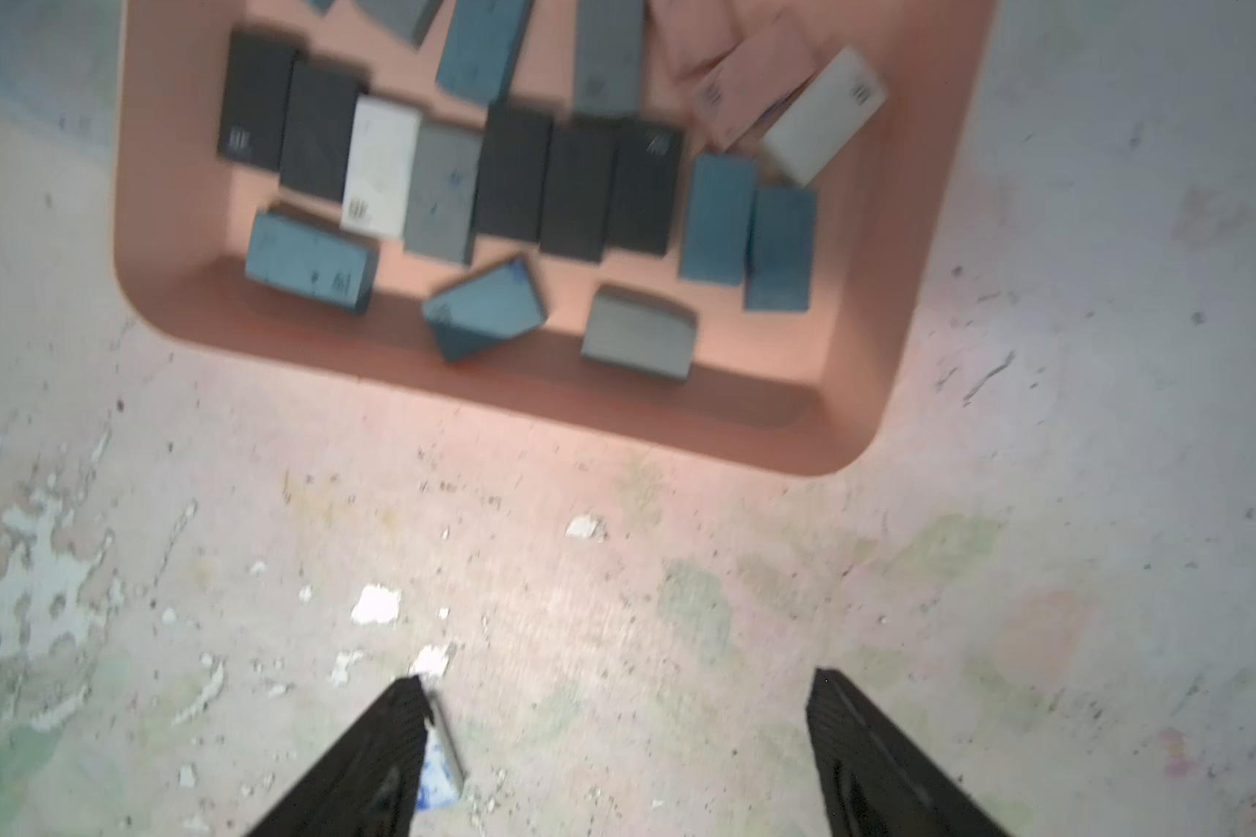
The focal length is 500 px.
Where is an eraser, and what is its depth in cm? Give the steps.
Pixel: (511, 184)
Opposite edges: (479, 162), (545, 172)
Apparent size = sqrt((545 - 479)**2 + (172 - 162)**2) = 67 px
Actual size ~ 2.6 cm
Depth = focal length * actual size / apparent size = 500 * 2.6 / 67 = 19.4 cm
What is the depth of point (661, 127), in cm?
18.9
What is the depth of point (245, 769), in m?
0.239
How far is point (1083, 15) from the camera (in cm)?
19.9
